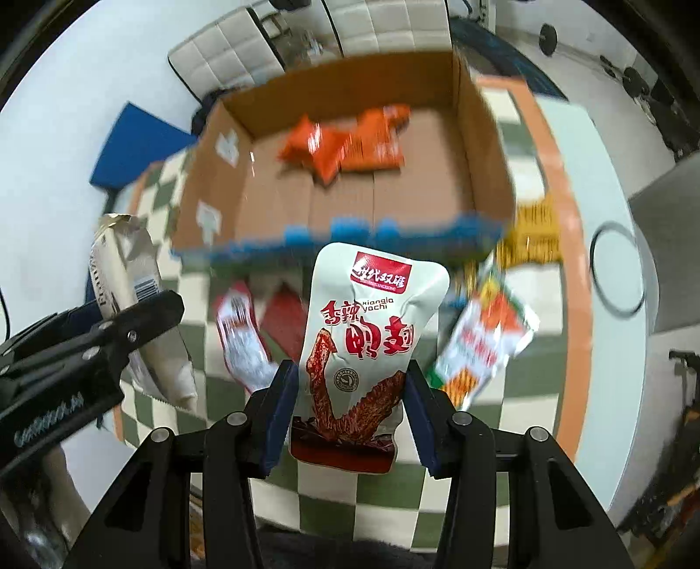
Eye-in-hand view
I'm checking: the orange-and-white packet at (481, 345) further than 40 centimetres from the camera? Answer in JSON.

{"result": false}

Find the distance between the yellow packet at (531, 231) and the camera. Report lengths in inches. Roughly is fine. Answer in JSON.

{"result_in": 11}

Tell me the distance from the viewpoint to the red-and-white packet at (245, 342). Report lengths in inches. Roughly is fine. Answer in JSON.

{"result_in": 14}

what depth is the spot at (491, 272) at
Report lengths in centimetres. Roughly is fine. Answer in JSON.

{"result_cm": 29}

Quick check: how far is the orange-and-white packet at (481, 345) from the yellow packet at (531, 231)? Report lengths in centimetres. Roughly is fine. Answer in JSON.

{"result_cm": 16}

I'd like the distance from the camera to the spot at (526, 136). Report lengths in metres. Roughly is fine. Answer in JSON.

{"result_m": 0.29}

